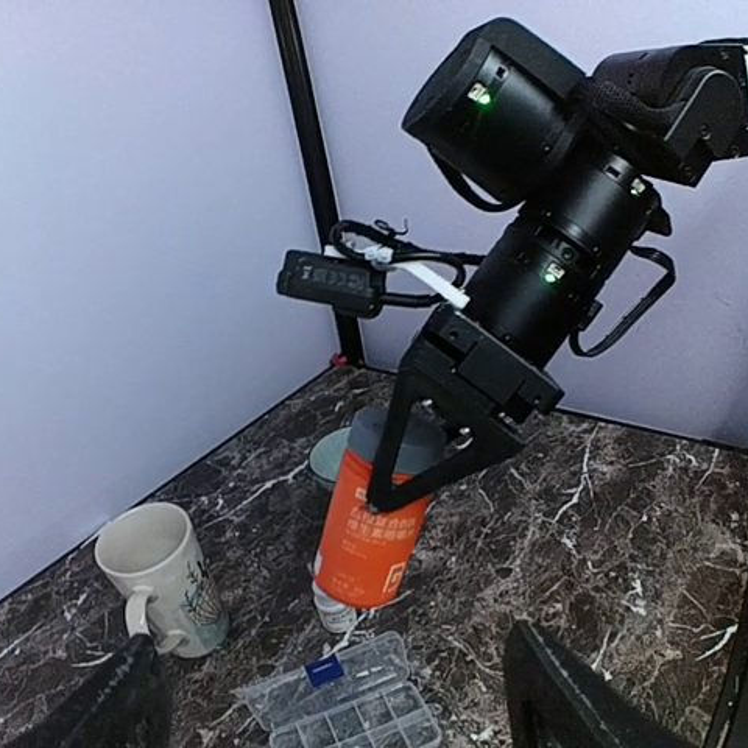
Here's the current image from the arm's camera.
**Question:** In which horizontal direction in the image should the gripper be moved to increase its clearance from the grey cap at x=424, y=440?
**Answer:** left

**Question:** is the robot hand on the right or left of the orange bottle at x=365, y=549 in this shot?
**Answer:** left

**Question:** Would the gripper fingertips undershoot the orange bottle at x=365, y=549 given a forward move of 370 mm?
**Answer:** no

